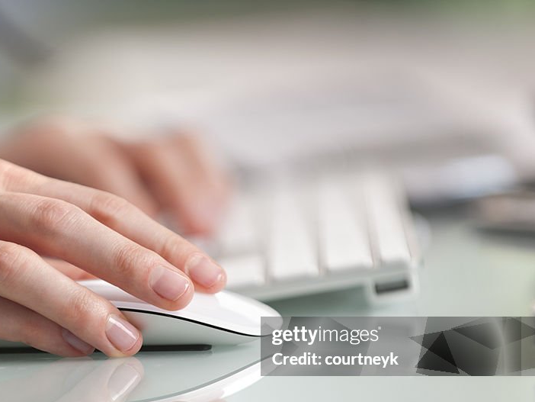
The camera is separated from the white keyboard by 50.1 centimetres.
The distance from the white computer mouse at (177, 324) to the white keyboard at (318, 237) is 10.6 centimetres.
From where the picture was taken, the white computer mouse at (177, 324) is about 41.6 centimetres away.
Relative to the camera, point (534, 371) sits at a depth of 40.2 centimetres.
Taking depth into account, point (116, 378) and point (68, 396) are 1.9 centimetres apart.
